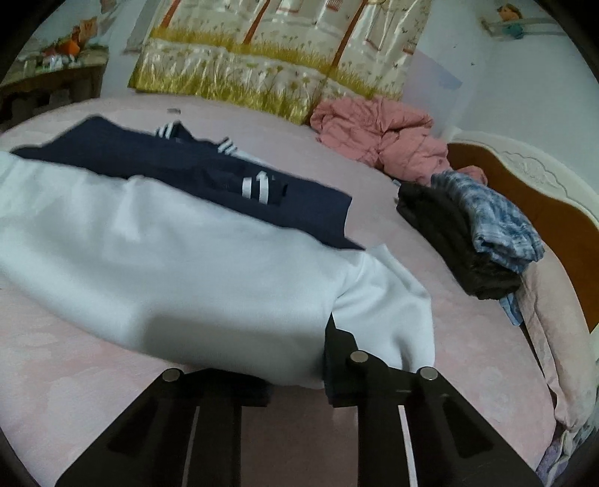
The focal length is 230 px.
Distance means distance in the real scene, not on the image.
1. So how far is pixel column 426, row 401 from pixel column 452, row 262? No need to be exact. Don't use digits.
Thirty-eight centimetres.
2. Compute the norm of the vector from pixel column 363, row 324 to pixel column 403, row 226. No need to be exact. Don't use digits.
Thirty-eight centimetres.
3. Which one's further back, pixel column 426, row 401 or pixel column 375, row 336?
Pixel column 375, row 336.
4. I'd like to know the distance between pixel column 212, row 116 and pixel column 252, row 67. No need to be exact. Don't use digits.
Fifty-nine centimetres.
5. camera to pixel column 252, row 67 distance pls
No need to be exact. Don't use digits.
Ninety-three centimetres.
6. How far into the scene is pixel column 452, row 262, counting from the camera? No need to be exact. Don't use digits.
Thirty-five centimetres.
7. Find the distance between pixel column 212, row 116 and the camera. No need to be exact. Don't use digits.
Sixty-six centimetres.
